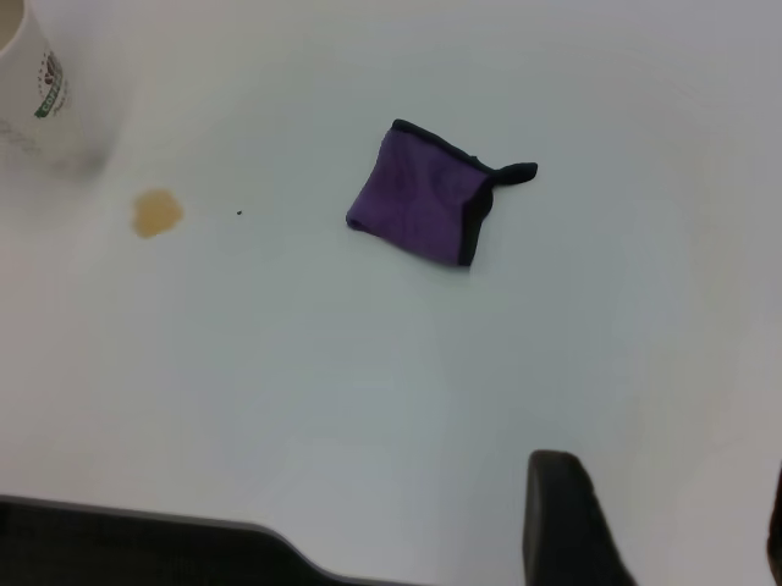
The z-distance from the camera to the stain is 23 in.
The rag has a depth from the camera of 23 in.
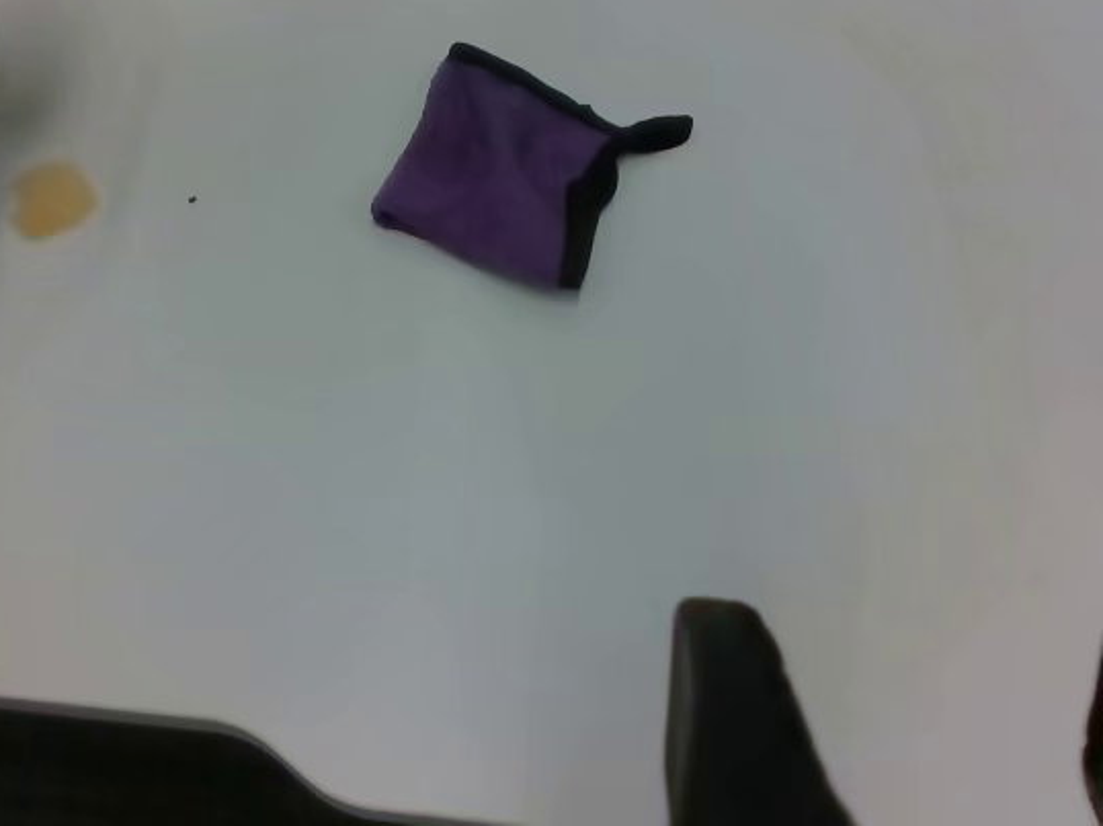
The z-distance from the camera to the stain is 23 in.
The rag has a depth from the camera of 23 in.
